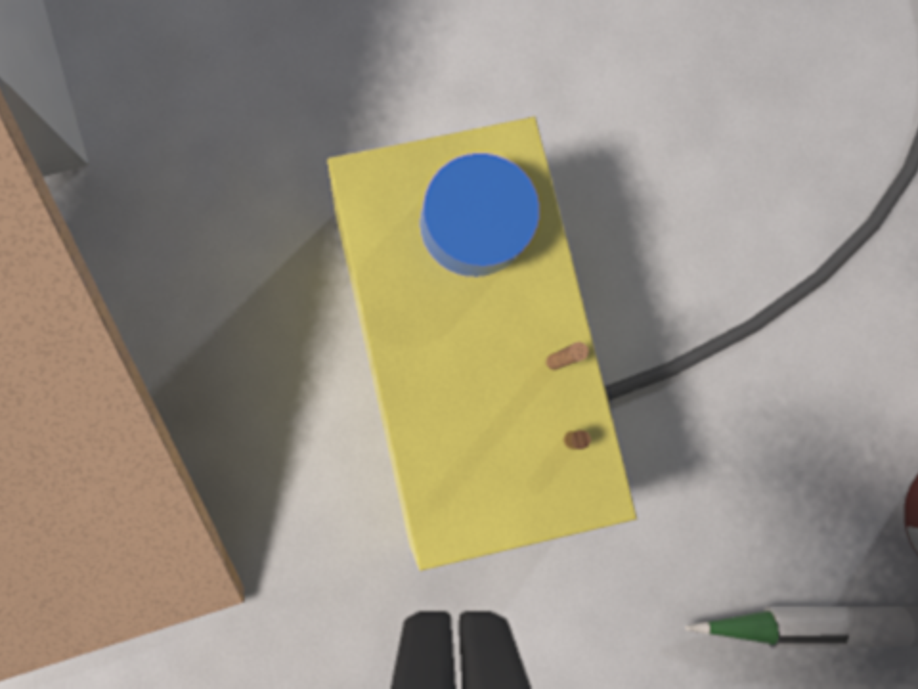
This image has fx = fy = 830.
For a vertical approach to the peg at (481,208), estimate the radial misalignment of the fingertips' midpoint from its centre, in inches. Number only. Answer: 3
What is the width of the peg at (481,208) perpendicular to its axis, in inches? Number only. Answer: 1
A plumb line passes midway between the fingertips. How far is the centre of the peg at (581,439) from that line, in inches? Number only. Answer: 2
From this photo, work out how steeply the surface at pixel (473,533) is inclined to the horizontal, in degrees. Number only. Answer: 0
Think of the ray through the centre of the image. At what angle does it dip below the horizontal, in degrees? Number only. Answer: 81
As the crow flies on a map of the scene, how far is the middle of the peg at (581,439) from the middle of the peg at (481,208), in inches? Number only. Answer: 2
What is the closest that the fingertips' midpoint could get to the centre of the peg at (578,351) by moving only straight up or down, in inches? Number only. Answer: 2
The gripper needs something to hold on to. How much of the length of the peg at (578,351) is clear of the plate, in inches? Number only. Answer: 1
